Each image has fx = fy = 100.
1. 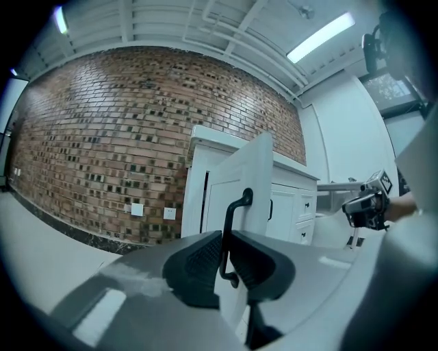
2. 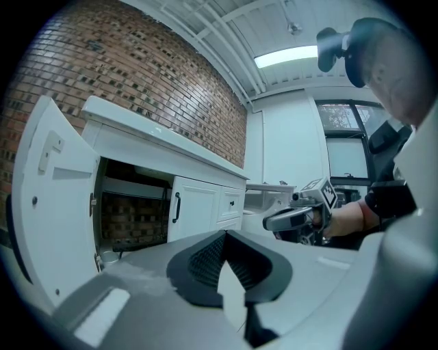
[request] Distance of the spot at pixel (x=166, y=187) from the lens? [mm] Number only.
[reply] 656
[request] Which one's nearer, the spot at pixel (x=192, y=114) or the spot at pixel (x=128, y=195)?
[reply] spot at pixel (x=128, y=195)
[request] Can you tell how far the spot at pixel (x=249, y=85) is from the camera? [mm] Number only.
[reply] 2083
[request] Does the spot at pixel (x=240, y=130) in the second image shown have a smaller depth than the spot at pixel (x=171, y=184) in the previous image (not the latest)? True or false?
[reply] false
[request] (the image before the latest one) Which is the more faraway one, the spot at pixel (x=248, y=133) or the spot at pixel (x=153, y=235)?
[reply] spot at pixel (x=248, y=133)
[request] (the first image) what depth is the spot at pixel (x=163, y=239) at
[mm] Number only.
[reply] 659
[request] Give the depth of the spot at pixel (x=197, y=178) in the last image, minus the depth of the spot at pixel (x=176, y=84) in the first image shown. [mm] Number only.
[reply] -266
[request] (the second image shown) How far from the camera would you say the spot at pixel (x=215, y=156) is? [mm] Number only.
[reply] 555
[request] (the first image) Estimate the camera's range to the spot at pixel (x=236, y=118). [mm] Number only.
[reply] 1030
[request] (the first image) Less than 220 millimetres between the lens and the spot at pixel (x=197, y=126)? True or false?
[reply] false
